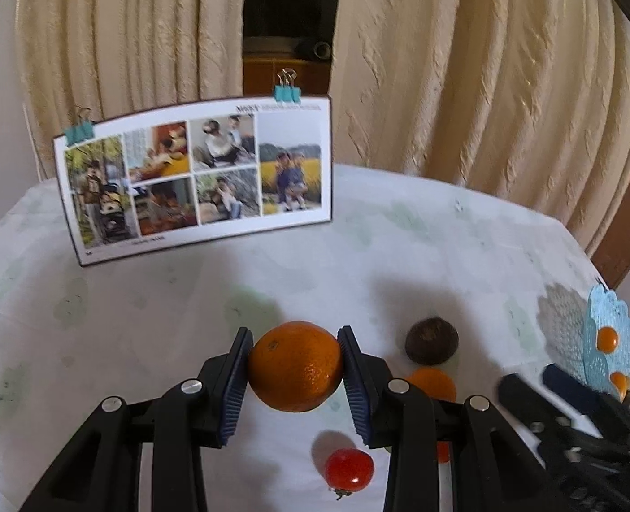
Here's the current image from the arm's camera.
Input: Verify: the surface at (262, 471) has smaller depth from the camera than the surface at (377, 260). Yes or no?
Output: yes
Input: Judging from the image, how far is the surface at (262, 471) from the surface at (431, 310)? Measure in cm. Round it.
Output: 19 centimetres
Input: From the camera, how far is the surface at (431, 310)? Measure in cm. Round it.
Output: 24 centimetres
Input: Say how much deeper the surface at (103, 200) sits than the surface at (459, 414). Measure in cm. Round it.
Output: 14 centimetres
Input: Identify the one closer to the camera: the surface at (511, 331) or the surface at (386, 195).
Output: the surface at (511, 331)
